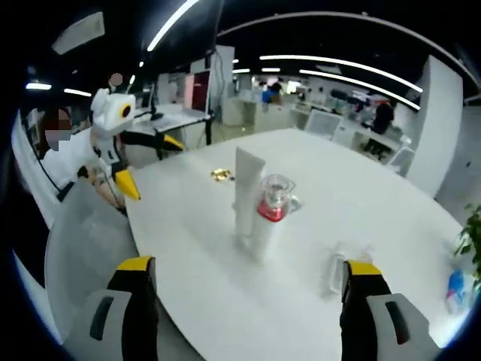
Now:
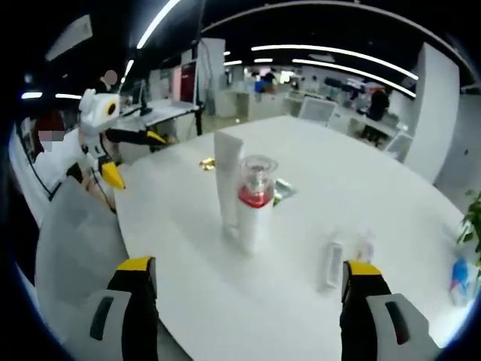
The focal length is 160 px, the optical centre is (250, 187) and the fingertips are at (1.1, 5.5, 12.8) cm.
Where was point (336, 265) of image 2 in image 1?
[339, 273]
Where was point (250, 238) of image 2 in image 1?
[263, 248]
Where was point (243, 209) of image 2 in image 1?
[260, 222]
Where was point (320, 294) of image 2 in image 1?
[323, 299]
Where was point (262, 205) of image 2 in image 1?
[279, 220]
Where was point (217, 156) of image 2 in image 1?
[238, 173]
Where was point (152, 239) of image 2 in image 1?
[164, 244]
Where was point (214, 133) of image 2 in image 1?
[234, 149]
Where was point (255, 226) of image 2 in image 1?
[270, 237]
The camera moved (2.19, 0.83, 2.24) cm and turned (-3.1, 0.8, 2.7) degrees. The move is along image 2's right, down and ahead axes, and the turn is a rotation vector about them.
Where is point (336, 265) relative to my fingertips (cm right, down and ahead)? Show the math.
Same point in image 1: (339, 273)
Lens distortion: too large to triangulate
Estimated depth ≈ 23.6 cm
Right of the camera ≈ 15.9 cm
Down from the camera ≈ 14.3 cm
From the fingertips = (right, down, depth) - fingertips = (15.9, 14.3, 23.6) - (1.1, 5.5, 12.8) = (14.8, 8.8, 10.8) cm
Between the fingers? no
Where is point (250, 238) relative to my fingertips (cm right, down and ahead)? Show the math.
Same point in image 1: (263, 248)
Lens distortion: too large to triangulate
Estimated depth ≈ 22.4 cm
Right of the camera ≈ 0.1 cm
Down from the camera ≈ 7.3 cm
From the fingertips = (right, down, depth) - fingertips = (0.1, 7.3, 22.4) - (1.1, 5.5, 12.8) = (-1.0, 1.8, 9.6) cm
Between the fingers? no
